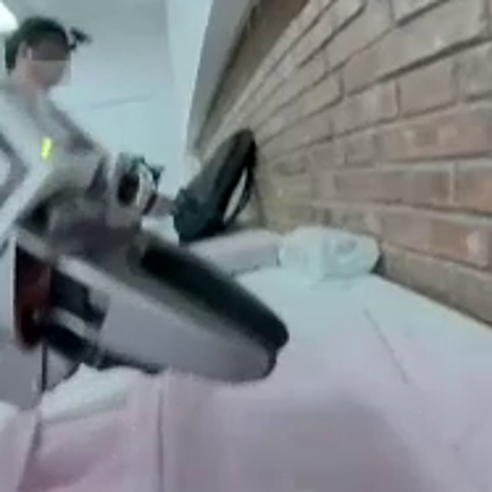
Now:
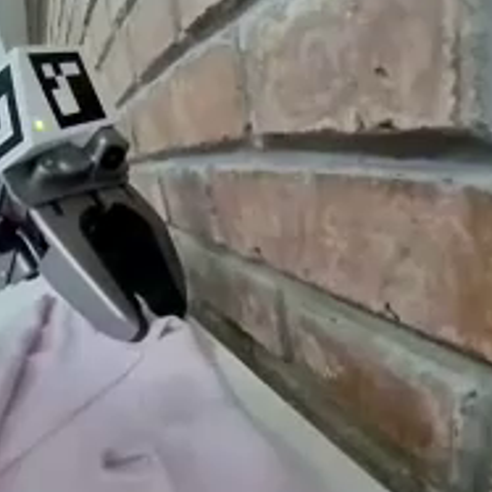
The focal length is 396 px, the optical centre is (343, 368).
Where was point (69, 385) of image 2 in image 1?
[473, 384]
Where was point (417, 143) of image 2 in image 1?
out of view
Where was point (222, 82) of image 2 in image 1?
out of view
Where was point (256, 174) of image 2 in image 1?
out of view
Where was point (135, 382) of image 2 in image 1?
out of view
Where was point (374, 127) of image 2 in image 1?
out of view
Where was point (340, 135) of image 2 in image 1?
out of view
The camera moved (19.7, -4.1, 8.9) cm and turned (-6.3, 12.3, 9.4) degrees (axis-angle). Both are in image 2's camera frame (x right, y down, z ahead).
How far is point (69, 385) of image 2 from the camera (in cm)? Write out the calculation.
In image 1: (473, 384)
Lens distortion: too large to triangulate
Depth by eye ≈ 21.3 cm
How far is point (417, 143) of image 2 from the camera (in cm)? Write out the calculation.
In image 1: out of view, so can't triangulate
Depth by eye ≈ 8.6 cm
